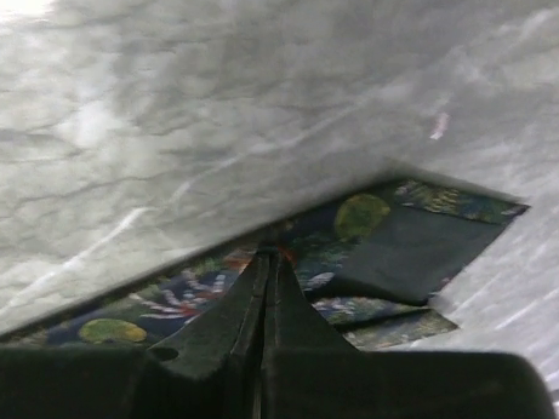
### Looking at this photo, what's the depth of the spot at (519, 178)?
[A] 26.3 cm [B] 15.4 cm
[B]

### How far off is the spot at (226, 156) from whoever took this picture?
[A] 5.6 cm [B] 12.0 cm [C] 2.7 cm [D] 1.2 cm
[B]

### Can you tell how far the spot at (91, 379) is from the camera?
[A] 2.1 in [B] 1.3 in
[B]

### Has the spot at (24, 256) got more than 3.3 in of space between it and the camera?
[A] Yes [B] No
[A]

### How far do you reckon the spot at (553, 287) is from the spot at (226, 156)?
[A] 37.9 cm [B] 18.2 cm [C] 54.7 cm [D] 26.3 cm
[B]

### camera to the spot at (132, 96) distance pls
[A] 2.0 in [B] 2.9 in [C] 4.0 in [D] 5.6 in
[C]

